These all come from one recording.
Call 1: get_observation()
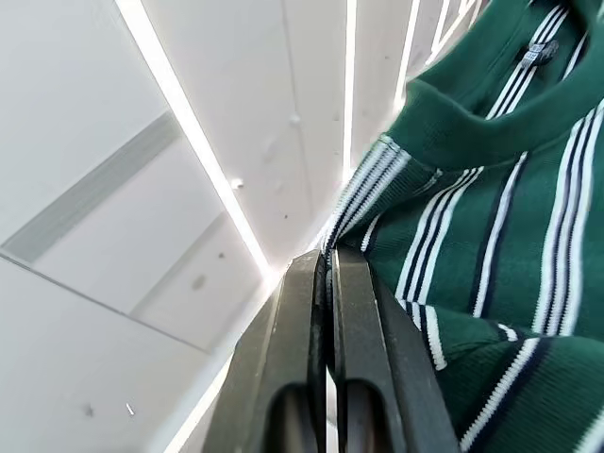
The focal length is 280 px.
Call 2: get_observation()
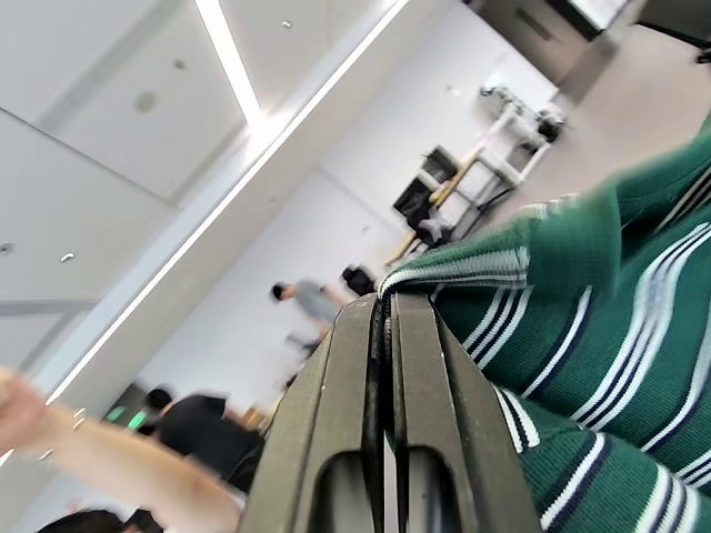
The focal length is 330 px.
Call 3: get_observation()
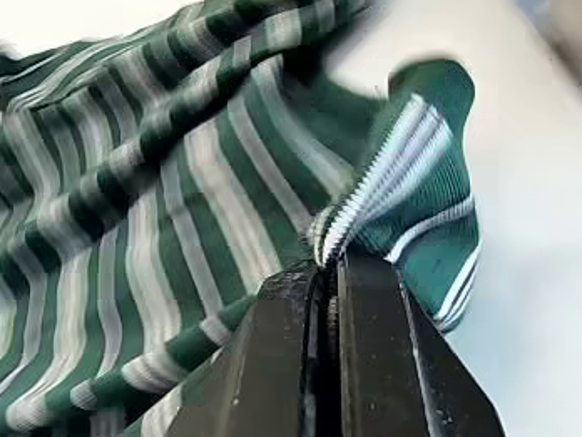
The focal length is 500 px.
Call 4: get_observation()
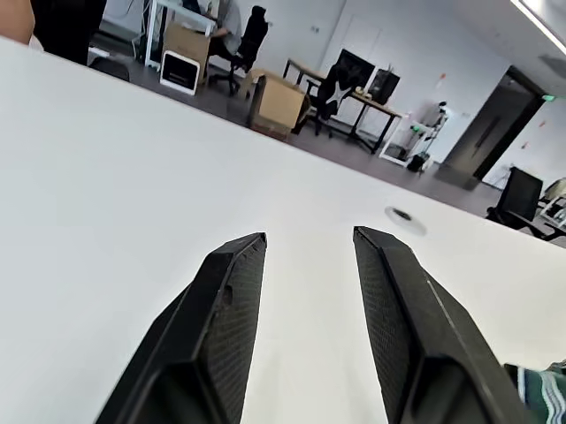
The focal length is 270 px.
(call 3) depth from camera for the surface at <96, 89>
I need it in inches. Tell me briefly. Somewhere near 11.8 inches.
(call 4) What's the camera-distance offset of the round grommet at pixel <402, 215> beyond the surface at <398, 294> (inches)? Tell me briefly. It's 16.9 inches farther away.
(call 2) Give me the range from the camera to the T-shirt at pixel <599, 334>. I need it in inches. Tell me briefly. Somewhere near 3.9 inches.
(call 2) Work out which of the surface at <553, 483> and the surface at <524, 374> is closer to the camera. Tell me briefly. It looks like the surface at <553, 483> is nearer.
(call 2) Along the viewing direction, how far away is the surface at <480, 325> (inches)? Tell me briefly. I'd estimate 3.8 inches.
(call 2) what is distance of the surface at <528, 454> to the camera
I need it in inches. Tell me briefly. Close to 3.1 inches.
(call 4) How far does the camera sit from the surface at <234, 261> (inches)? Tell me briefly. Roughly 2.8 inches.
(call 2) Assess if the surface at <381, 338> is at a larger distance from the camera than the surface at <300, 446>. Yes
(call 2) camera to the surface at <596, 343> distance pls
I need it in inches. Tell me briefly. Depth: 3.8 inches.
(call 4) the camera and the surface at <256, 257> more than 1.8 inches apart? Yes
